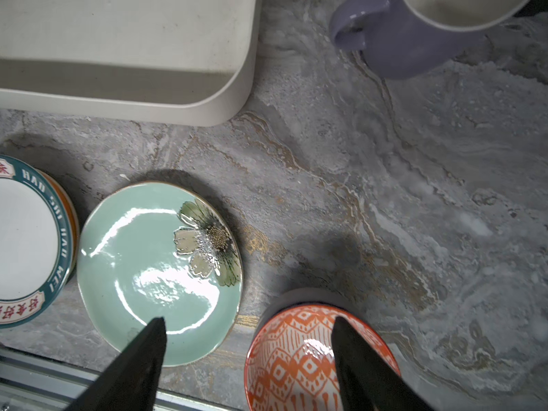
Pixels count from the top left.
Determine the distance from the mint plate at (159,259) to point (402,214). (Unit: mm) Roughly is fine. Leave out the unit.
275
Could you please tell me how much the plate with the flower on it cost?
Sorry, the photo can't show its price.
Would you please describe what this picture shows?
Seen from above, a grey marble-patterned surface holds a pale green plate with a flower design, a bowl with an orange and white patterned inside, a purple mug, a white tray and a round dish with a lettered rim, with two dark gripper fingers at the bottom edge.
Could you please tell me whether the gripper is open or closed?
The gripper is open, with a clear gap between its two fingers.
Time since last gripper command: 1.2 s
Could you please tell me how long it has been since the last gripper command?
1.2 seconds
How far away from the viewer does point (146,26) sit (mm)? Roughly is fine. Leave out the unit.
240
the depth at the mint plate at (159,259) (mm)? Roughly is fine. Leave out the unit.
264
